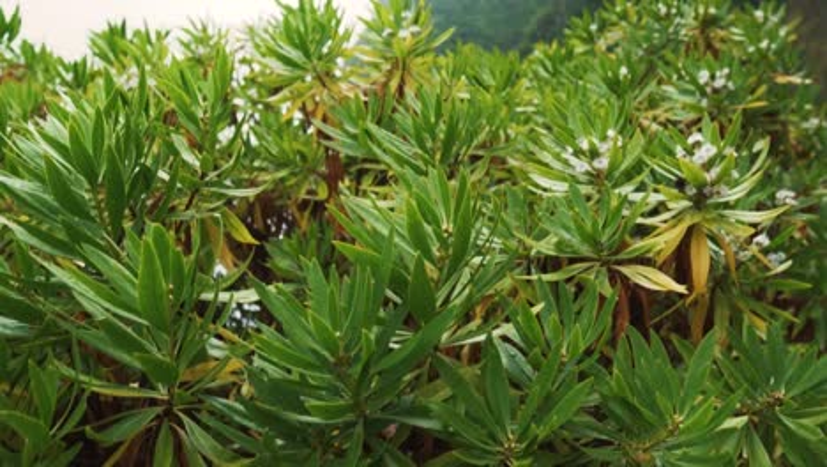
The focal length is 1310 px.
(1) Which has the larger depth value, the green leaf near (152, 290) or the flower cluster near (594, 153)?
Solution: flower cluster
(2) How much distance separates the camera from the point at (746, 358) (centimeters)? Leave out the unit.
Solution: 134.9
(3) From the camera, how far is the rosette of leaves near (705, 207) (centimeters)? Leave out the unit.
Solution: 148.3
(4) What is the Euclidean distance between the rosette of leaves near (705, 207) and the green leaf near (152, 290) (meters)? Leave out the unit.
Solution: 0.668
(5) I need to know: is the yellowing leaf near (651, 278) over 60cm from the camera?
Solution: yep
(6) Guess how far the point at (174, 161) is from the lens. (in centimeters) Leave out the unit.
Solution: 137.8
